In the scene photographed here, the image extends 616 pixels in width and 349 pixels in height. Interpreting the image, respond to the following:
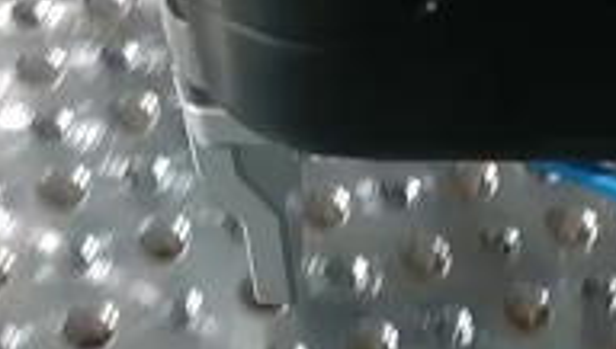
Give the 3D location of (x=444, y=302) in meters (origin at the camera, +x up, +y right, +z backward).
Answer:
(-0.022, 0.023, -0.164)

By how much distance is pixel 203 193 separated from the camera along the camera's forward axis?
0.176m

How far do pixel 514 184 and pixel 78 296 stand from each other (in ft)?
0.260

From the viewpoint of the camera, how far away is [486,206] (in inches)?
6.90

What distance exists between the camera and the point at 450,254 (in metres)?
0.169

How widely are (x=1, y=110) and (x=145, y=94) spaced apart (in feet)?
0.084

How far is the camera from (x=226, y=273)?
16.6 centimetres

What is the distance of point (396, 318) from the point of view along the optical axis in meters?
0.162

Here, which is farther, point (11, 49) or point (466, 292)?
point (11, 49)

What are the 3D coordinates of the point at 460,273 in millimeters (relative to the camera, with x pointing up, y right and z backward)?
(-17, 26, -167)

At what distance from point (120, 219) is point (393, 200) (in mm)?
48

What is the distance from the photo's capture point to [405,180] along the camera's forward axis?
0.178m

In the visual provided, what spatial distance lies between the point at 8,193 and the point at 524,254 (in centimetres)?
9.1

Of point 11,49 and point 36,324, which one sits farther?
point 11,49

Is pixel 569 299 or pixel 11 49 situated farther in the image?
pixel 11 49

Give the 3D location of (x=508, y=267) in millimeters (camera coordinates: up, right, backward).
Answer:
(-16, 35, -168)

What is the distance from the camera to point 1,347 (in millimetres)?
158

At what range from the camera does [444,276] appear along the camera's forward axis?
16.7 centimetres

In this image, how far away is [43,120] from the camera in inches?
7.25
